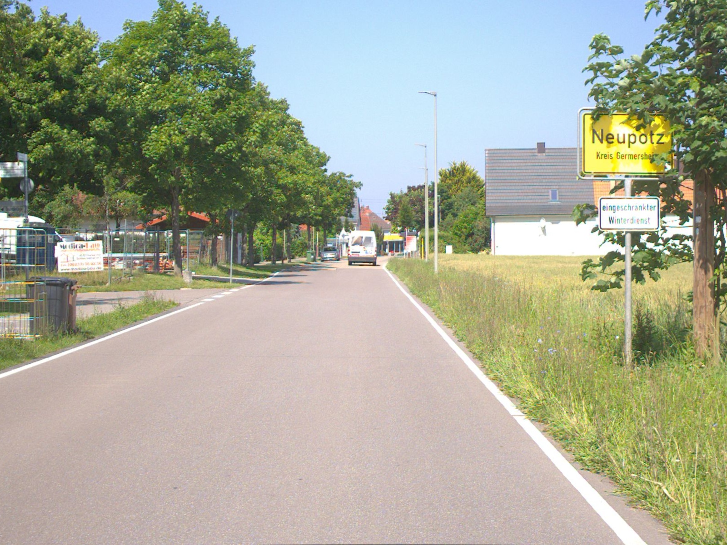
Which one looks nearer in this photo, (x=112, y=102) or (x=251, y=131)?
(x=112, y=102)

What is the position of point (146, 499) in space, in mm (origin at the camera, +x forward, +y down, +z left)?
(9406, 1363, 1312)

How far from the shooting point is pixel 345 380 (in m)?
17.5

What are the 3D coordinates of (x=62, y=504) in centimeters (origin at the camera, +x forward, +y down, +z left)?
(926, 137, 179)

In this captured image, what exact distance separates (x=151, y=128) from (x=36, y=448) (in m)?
47.5

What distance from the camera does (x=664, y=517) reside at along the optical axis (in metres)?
8.78

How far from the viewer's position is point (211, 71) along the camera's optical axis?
6014 centimetres

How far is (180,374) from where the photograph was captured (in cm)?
1829

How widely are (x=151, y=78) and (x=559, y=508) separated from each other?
161ft

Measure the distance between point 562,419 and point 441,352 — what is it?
9.05m

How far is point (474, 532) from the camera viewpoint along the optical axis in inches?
330

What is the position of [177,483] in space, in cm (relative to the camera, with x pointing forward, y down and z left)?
(999, 134, 119)

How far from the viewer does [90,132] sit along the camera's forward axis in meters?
53.4

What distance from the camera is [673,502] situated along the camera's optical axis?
8929 millimetres

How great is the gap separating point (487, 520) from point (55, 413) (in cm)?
650

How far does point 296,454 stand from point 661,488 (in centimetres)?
320

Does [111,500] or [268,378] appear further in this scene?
[268,378]

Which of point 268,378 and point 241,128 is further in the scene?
point 241,128

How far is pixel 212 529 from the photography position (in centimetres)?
835

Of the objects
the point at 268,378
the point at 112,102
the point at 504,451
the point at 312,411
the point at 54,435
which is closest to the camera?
the point at 504,451

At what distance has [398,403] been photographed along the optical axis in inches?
594

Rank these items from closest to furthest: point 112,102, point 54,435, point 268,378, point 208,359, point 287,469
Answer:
point 287,469, point 54,435, point 268,378, point 208,359, point 112,102

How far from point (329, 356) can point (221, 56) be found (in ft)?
124
